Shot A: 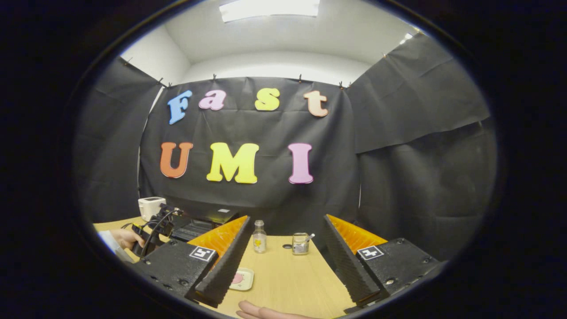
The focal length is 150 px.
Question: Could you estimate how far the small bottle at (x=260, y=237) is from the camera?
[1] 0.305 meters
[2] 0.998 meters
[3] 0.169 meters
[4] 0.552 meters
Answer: 4

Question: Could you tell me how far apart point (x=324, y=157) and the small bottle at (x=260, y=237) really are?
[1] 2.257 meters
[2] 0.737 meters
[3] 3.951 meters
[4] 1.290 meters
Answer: 2

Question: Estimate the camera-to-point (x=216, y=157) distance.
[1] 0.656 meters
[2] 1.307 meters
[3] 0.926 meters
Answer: 3

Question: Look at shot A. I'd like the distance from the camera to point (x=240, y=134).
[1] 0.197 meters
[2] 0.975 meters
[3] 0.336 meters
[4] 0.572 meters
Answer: 2

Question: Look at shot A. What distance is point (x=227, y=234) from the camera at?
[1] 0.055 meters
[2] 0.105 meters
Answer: 2

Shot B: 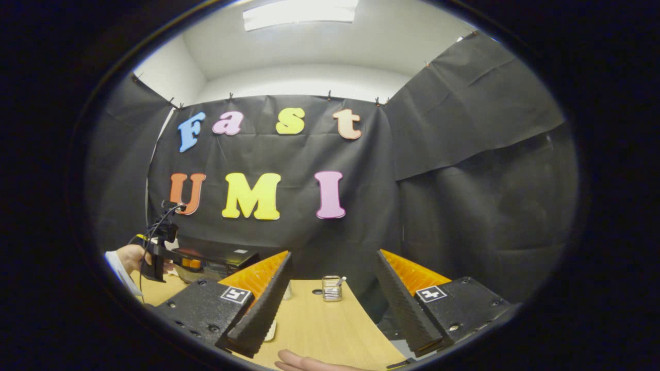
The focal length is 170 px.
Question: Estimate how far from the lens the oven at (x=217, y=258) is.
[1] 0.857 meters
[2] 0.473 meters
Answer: 2

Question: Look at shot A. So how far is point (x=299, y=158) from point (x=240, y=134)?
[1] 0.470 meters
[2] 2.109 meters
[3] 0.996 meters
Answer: 1

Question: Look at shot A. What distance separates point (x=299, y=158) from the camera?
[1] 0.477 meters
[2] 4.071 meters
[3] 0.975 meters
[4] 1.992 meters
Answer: 3

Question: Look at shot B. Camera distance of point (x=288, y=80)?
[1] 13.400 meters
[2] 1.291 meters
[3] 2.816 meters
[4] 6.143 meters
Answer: 2

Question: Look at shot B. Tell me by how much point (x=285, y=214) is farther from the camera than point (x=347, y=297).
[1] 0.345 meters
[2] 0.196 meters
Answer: 1

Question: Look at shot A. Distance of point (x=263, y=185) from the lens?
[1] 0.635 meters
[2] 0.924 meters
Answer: 2

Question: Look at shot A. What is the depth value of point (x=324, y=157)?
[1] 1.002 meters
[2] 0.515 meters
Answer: 1

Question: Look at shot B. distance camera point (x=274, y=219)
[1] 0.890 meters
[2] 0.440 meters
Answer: 1

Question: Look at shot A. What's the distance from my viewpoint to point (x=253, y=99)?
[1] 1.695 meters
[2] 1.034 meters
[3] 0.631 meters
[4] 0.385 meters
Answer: 2

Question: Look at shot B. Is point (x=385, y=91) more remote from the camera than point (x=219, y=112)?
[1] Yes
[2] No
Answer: 1

